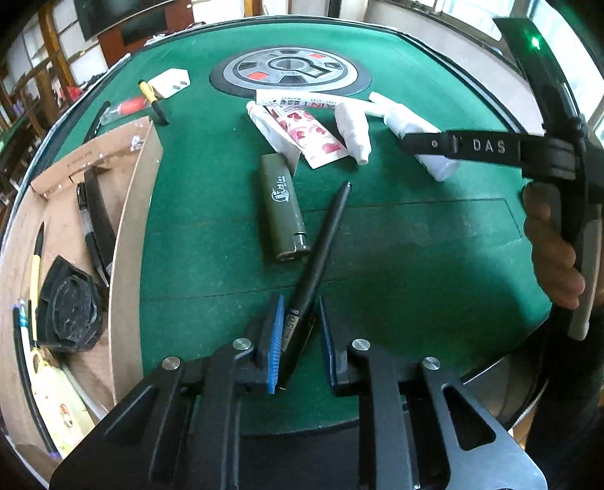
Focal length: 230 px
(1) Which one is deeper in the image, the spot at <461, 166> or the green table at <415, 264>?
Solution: spot at <461, 166>
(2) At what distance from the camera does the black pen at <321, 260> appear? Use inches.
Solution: 5.3
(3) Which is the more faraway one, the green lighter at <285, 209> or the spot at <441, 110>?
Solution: spot at <441, 110>
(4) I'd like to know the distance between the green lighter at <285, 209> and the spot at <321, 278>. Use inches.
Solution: 1.8
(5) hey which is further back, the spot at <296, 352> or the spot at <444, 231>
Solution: spot at <444, 231>
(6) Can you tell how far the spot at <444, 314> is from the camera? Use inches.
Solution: 4.9
